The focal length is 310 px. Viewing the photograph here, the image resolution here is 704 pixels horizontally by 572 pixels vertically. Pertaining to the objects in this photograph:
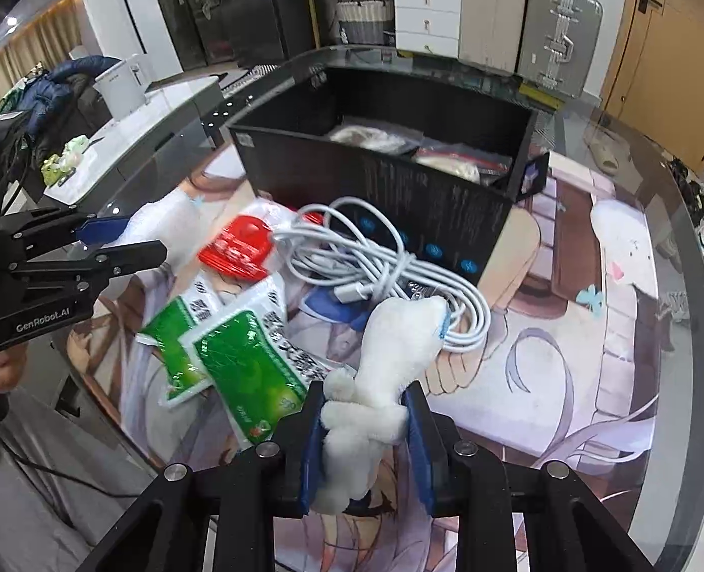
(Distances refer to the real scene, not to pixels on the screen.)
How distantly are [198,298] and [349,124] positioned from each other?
0.198 meters

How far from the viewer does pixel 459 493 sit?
0.199ft

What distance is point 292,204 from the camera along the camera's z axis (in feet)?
0.684

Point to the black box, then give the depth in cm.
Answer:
(380, 167), 14.2 cm

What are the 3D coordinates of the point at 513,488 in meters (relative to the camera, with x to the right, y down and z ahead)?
(0.041, 0.050, 0.058)

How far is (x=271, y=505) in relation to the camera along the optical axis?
6.1 centimetres

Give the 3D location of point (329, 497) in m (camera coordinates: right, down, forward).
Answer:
(-0.009, 0.074, 0.090)

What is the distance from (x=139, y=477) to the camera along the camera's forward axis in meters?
0.131

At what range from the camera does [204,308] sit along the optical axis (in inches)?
6.99

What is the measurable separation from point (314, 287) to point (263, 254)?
37 millimetres

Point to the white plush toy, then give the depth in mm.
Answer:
[390, 364], 109 mm

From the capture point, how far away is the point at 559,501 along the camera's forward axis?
47 millimetres

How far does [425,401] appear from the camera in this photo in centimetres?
9.9

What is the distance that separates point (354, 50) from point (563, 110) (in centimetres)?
124.6

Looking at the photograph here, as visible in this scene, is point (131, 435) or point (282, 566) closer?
point (282, 566)

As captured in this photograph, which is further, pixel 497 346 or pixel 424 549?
pixel 497 346

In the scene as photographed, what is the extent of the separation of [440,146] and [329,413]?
0.727 ft

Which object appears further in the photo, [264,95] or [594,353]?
[264,95]

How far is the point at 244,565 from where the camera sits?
0.038 metres
